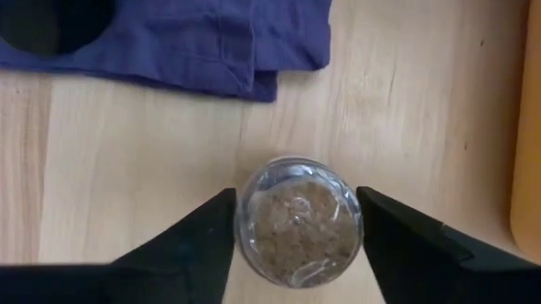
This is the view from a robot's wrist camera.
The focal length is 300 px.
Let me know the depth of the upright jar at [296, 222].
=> Approximately 9.0 centimetres.
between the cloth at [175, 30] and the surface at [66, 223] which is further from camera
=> Probably the surface at [66, 223].
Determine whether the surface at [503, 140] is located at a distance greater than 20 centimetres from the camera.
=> Nope
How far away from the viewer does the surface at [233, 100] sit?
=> Roughly 14.2 centimetres.
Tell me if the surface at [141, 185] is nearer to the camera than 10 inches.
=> Yep
